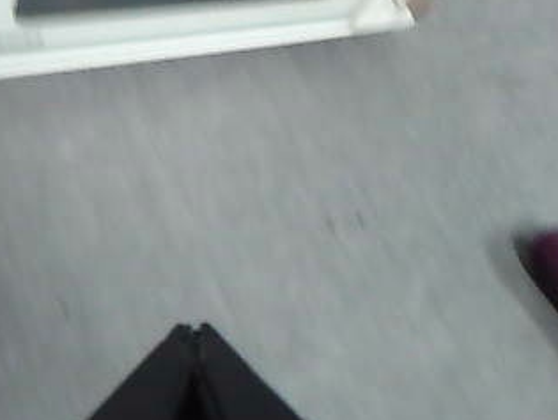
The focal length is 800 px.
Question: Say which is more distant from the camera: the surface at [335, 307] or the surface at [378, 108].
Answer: the surface at [378, 108]

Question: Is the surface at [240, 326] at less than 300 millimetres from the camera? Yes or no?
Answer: no

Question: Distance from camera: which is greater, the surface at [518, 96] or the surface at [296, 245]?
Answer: the surface at [518, 96]

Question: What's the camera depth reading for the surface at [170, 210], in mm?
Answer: 502 millimetres

